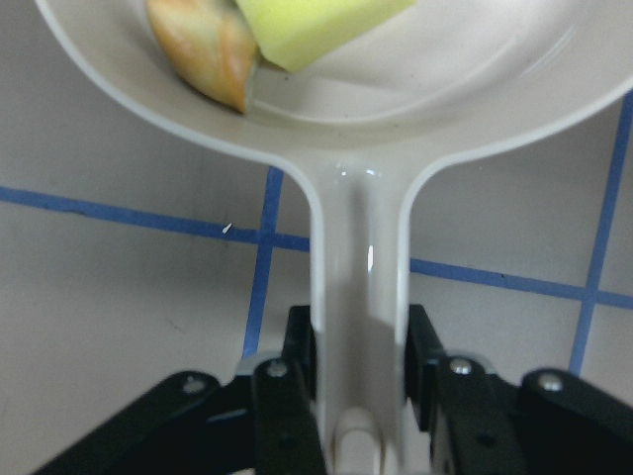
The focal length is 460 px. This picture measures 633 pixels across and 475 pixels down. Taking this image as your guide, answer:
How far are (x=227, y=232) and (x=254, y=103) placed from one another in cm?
13.2

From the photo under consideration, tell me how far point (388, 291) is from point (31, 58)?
29.3 cm

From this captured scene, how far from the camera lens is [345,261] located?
0.488ft

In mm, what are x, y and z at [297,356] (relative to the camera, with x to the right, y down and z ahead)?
(-7, 32, 123)

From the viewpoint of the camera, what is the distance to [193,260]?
12.22 inches

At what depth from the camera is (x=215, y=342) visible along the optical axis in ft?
1.025

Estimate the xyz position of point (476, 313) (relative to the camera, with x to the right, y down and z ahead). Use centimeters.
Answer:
(10.7, 5.5, 32.6)

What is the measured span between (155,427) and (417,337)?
74 mm

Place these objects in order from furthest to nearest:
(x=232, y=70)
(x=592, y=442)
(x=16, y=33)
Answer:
(x=16, y=33)
(x=232, y=70)
(x=592, y=442)

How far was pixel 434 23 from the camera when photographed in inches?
7.42

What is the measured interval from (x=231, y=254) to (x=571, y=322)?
244mm

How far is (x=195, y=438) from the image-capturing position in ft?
0.321

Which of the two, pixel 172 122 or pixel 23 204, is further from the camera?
pixel 23 204

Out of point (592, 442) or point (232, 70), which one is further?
point (232, 70)

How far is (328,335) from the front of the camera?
0.485 ft

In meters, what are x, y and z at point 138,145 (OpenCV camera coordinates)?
(-0.123, -0.059, 0.306)

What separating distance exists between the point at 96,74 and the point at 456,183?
24.3 centimetres

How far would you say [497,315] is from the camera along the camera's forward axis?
327 mm

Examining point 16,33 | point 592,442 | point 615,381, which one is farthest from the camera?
point 615,381

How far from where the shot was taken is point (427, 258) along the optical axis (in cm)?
32.2

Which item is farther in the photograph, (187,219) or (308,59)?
(187,219)

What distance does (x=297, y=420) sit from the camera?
91mm
